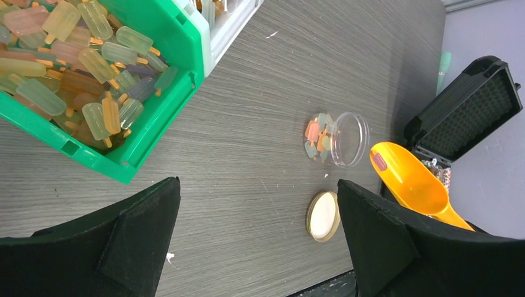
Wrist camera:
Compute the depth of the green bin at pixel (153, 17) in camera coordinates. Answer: Roughly 7.8 in.
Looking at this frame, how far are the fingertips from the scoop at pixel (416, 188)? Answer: Roughly 12.3 in.
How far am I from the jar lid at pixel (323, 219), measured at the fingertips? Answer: Roughly 13.4 in.
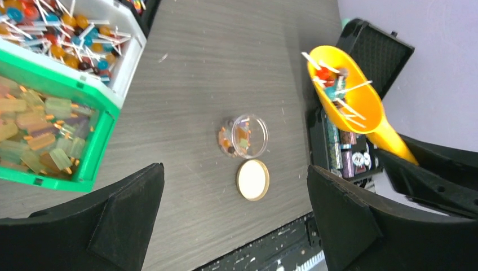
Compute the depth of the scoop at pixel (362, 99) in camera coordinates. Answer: Roughly 11.5 in.
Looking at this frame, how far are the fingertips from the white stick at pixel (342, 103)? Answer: Roughly 7.8 in.
